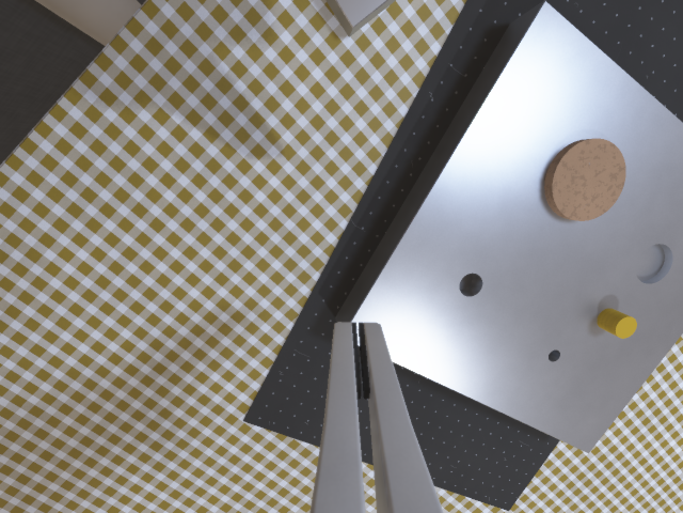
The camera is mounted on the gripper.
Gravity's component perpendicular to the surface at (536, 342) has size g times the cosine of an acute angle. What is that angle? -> 0 deg.
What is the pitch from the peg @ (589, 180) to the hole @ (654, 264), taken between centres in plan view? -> 0.080 metres.
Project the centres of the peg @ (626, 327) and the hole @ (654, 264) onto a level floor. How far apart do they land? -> 0.044 metres.
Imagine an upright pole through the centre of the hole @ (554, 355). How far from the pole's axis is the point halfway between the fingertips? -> 0.152 metres.
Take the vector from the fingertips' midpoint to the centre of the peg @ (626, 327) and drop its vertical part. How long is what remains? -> 0.178 metres.
